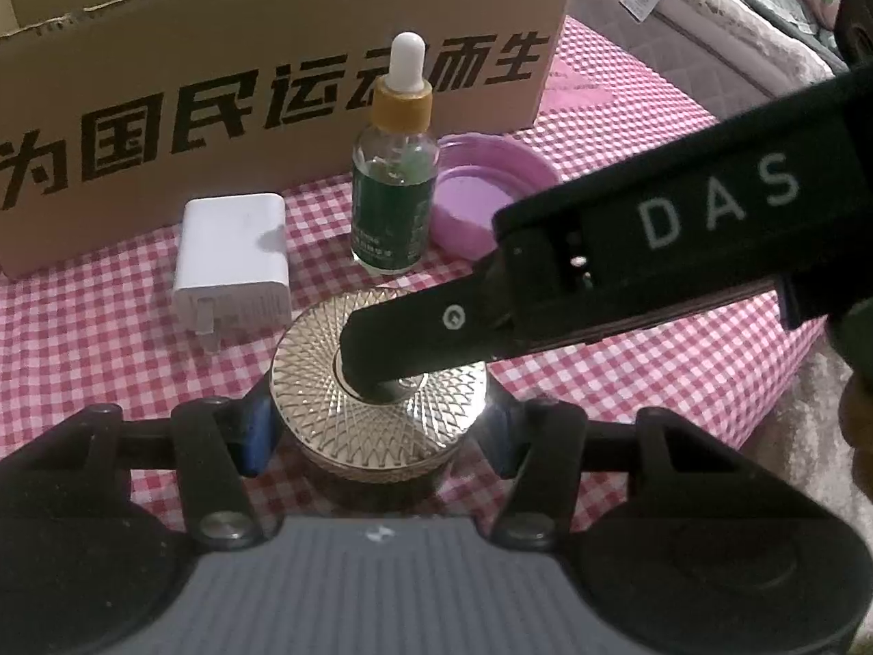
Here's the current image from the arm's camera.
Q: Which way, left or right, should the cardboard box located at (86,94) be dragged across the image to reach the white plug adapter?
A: Right.
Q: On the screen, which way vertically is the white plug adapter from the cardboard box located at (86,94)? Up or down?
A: Down.
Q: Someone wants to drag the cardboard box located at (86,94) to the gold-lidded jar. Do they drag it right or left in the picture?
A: Right.
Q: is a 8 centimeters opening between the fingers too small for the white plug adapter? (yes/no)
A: No.
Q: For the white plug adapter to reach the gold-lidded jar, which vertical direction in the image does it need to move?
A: Down.
